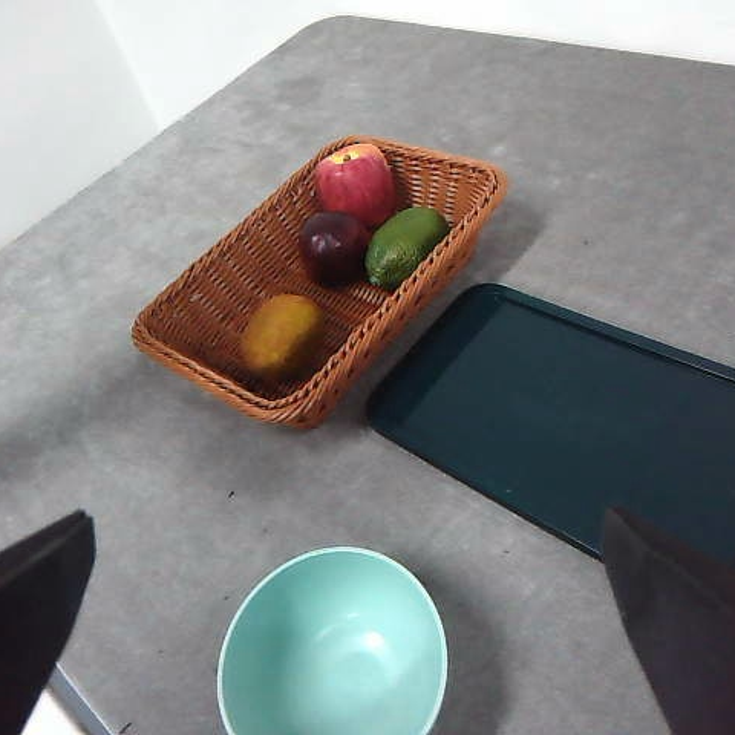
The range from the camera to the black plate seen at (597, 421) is 45.8 cm.
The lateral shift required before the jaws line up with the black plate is 16.5 cm right.
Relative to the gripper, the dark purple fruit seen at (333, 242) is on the left.
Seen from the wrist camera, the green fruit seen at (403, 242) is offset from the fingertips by 4.3 cm right.
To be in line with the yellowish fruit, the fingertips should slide 4.8 cm left.
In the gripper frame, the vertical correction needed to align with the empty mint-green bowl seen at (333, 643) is 22.7 cm down.
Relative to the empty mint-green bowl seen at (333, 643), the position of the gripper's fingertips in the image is higher.
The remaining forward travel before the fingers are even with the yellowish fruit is 37.9 cm.
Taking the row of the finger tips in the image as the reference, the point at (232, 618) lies below it.
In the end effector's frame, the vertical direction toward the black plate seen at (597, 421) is down.
